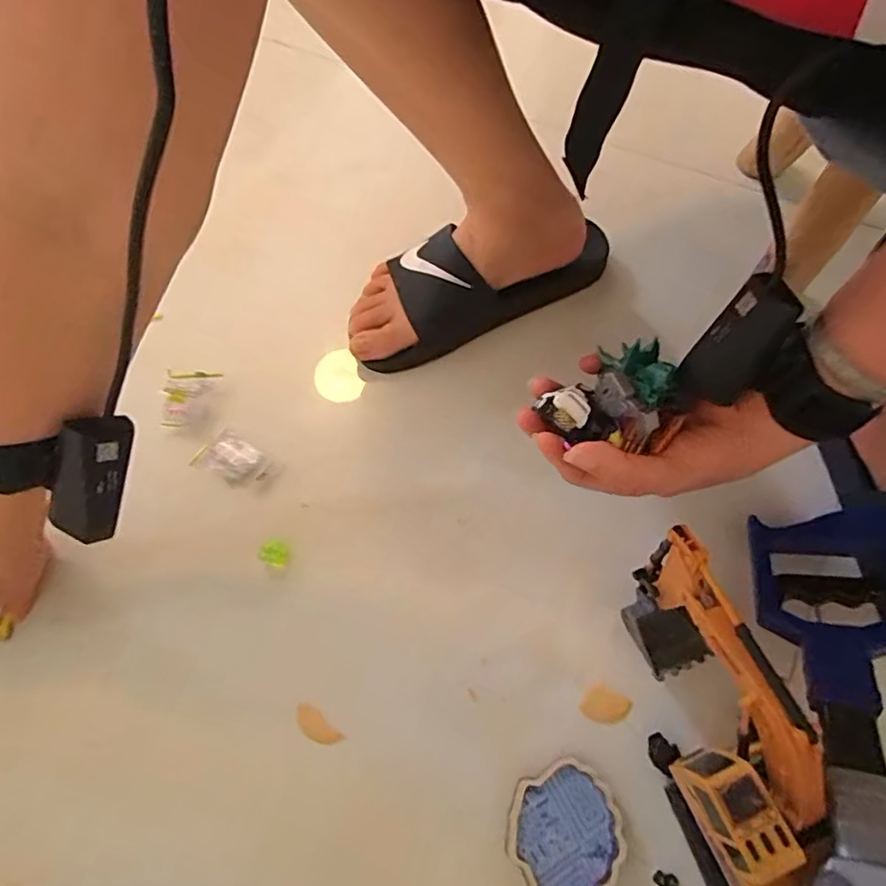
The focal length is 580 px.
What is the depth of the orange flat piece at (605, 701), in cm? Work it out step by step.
Edges: (583, 694), (626, 717)
Physical size ≈ 3.2 cm
Size in the image = √((626 - 583)² + (717 - 694)²) = 49 px
Distance from the camera = focal length × physical size / size in the image = 580 × 3.2 / 49 = 37.9 cm
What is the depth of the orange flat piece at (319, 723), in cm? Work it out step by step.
Edges: (298, 705), (336, 743)
Physical size ≈ 3.7 cm
Size in the image = √((336 - 298)² + (743 - 705)²) = 54 px
Distance from the camera = focal length × physical size / size in the image = 580 × 3.7 / 54 = 39.7 cm
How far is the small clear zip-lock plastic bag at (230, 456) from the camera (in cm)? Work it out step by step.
Edges: (205, 444), (272, 480)
Physical size ≈ 6.1 cm
Size in the image = √((272 - 205)² + (480 - 444)²) = 76 px
Distance from the camera = focal length × physical size / size in the image = 580 × 6.1 / 76 = 46.6 cm
